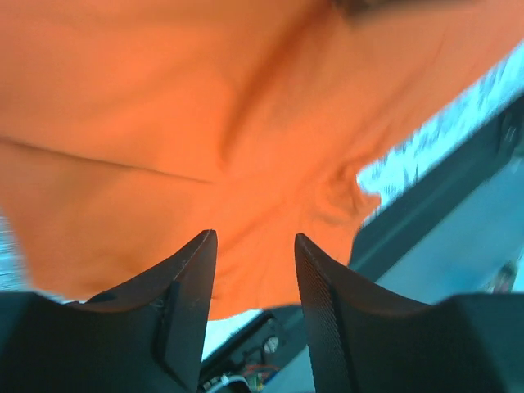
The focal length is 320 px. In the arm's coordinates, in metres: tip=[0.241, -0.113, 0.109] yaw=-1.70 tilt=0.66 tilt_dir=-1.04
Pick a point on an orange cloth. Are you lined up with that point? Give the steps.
Orange cloth: at (162, 120)
Going straight down, the gripper lands at: (179, 167)
Gap right in the image ≈ -0.008 m
Gap up in the image ≈ 0.034 m
Image right, in the arm's axes = (cos(yaw), sin(yaw)) = (cos(-1.70), sin(-1.70)) = (-0.129, -0.992)
Image up, in the arm's axes = (-sin(yaw), cos(yaw)) = (0.992, -0.129)
Move = gap right × image right + gap up × image up = -0.008 × (-0.129, -0.992) + 0.034 × (0.992, -0.129) = (0.035, 0.004) m
Goal = tip + move = (0.241, -0.113) + (0.035, 0.004) = (0.276, -0.109) m
Length of the move = √(0.035² + 0.004²) = 0.035 m
Lined up (within 0.02 m)? 0.035 ≥ 0.02, so no
